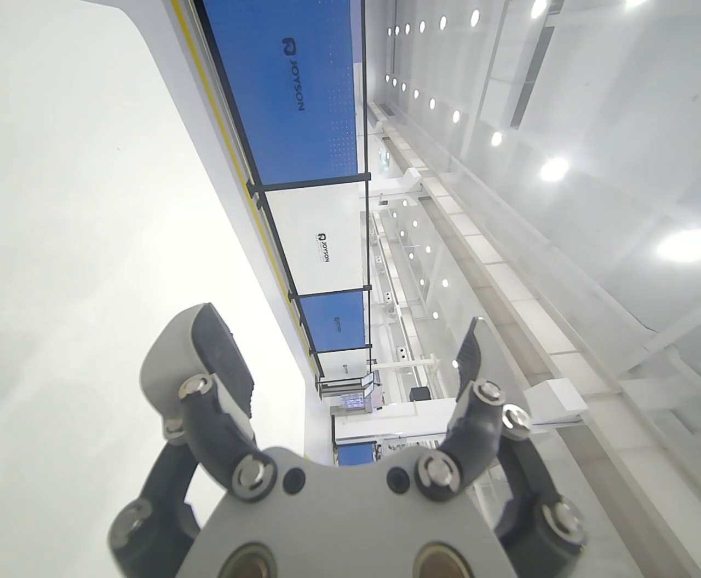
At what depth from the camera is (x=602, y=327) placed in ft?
7.750

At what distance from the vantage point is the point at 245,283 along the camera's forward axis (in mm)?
499

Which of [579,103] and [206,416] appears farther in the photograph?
[579,103]

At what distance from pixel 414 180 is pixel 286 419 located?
536.2 cm

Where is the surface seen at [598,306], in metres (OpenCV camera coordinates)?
(2.481, 0.020, 2.383)

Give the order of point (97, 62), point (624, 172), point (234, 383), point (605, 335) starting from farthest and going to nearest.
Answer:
point (605, 335)
point (624, 172)
point (97, 62)
point (234, 383)

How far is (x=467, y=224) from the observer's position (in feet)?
13.644

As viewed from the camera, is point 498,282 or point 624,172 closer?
point 624,172

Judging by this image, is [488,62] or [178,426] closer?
[178,426]

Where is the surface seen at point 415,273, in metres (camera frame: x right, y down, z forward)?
(1.713, -0.732, 6.071)

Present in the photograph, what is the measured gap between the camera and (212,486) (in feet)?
1.122

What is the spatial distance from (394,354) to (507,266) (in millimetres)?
2702

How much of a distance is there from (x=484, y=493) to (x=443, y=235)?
4.515 meters

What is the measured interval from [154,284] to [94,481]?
0.183m

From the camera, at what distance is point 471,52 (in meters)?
3.539

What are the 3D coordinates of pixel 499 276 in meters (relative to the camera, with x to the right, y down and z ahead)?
(2.141, -0.391, 3.449)

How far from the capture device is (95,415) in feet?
0.639

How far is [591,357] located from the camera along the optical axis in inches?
98.50

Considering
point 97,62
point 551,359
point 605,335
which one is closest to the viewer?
point 97,62

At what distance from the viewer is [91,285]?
0.201 meters

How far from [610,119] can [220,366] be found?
133.34 inches

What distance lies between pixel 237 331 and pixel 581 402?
125.75 inches

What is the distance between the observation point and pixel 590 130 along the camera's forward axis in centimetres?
217.8
